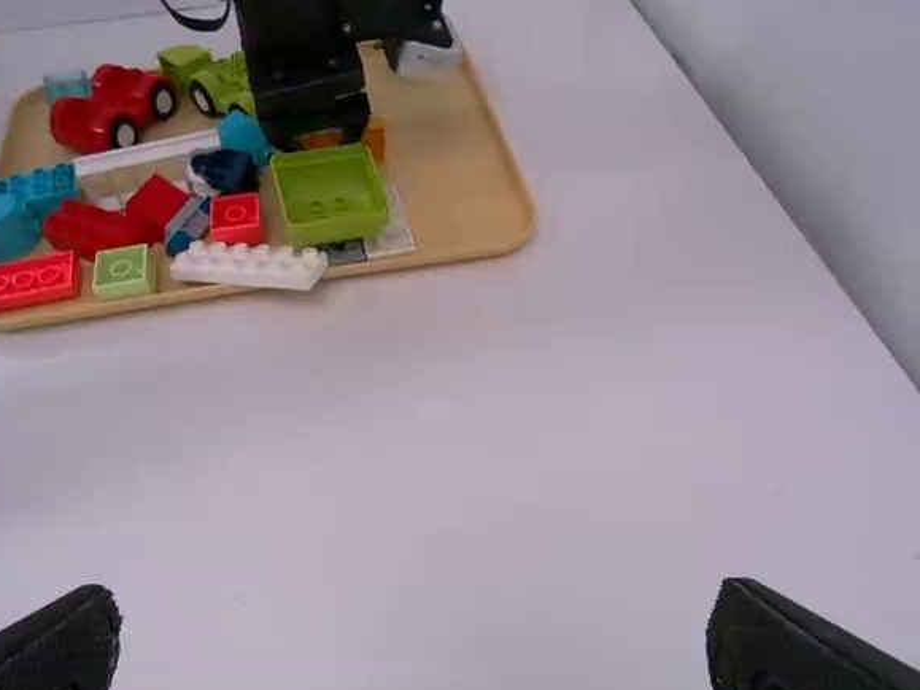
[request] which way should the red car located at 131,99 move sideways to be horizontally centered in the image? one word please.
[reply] right
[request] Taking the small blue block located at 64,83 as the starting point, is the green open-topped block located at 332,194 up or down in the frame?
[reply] down
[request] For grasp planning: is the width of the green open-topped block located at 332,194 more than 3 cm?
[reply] yes
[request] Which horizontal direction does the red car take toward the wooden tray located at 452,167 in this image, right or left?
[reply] right
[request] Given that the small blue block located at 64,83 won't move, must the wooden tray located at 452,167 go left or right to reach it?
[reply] left
